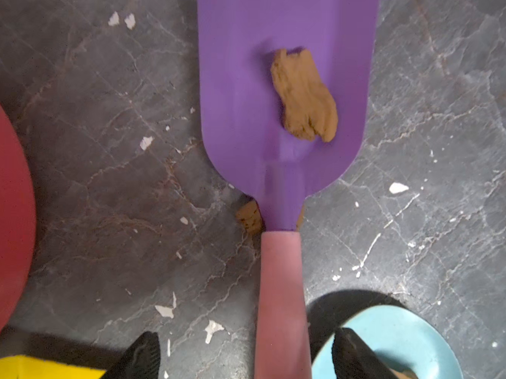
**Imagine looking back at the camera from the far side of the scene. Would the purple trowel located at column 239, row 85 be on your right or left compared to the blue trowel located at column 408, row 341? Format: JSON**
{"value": "right"}

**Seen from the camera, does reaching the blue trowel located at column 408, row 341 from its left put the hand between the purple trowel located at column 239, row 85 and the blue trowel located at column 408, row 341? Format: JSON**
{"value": "yes"}

